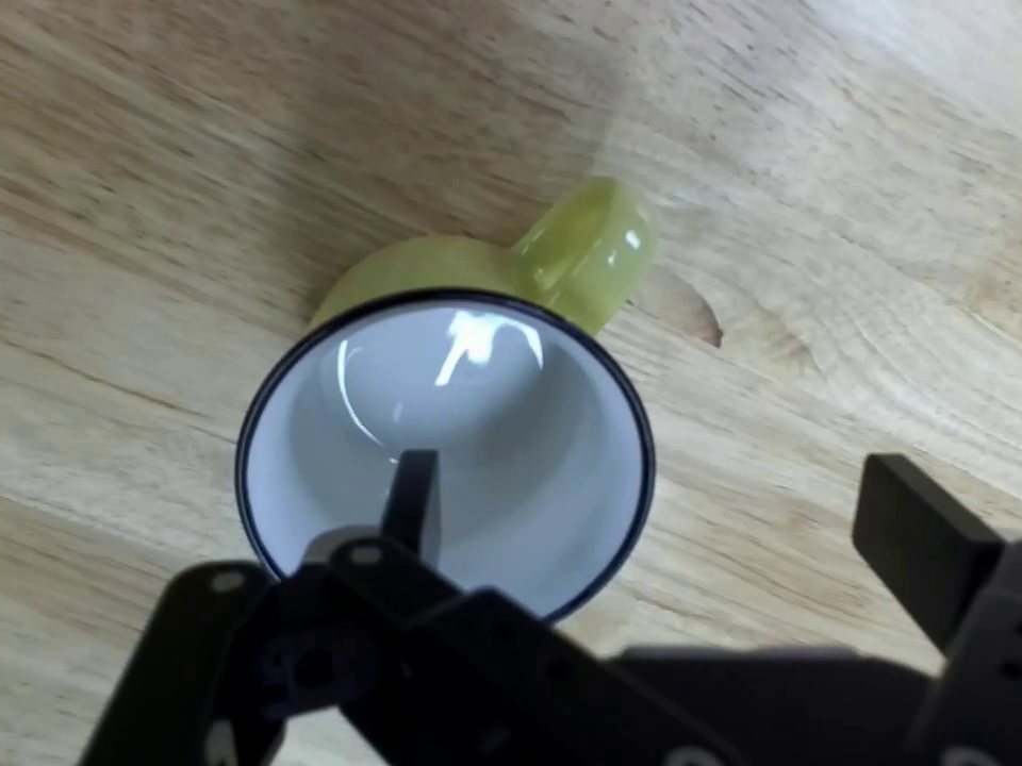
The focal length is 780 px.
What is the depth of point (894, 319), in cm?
27.0
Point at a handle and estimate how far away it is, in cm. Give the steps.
Location: (584, 251)
Edge pixels: (549, 210), (633, 290)
Size in the image = √((633 − 549)² + (290 − 210)²) = 116 px
Physical size ≈ 3.2 cm
Depth = focal length × physical size ÷ size in the image = 780 × 3.2 ÷ 116 = 21.5 cm
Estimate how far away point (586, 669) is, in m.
0.085
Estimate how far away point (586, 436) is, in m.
0.223
